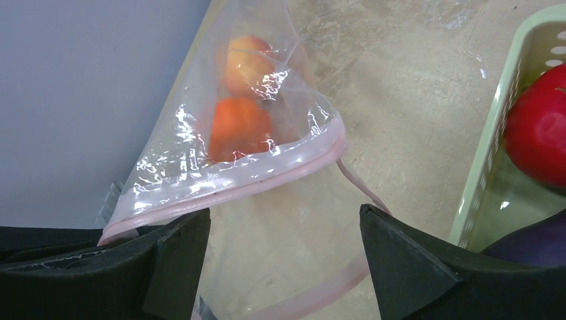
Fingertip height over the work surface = 6.0 inches
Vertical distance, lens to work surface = 11.0 inches
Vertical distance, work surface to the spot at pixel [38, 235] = 9.3 inches
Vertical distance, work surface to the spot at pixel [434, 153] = 0.0 inches
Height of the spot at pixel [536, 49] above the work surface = 2.4 inches
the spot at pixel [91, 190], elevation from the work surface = 1.5 inches
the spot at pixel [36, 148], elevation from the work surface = 5.3 inches
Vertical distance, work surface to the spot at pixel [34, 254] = 9.3 inches
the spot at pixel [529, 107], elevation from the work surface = 2.5 inches
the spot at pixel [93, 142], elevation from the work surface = 2.7 inches
